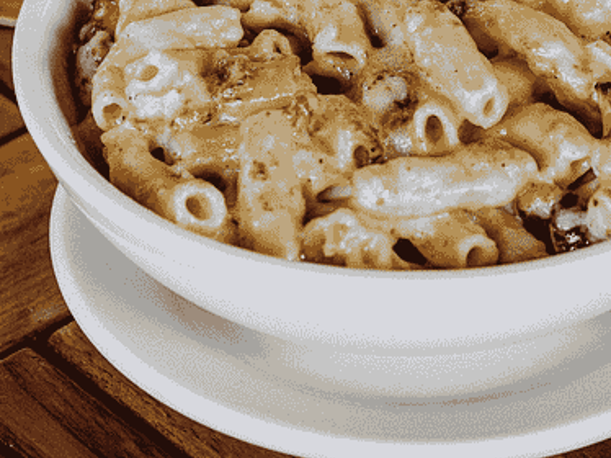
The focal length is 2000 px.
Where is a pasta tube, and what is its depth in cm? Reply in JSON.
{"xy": [443, 182], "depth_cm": 43.7}
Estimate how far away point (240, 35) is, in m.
0.468
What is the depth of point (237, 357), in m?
0.441
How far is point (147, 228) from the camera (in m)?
0.421
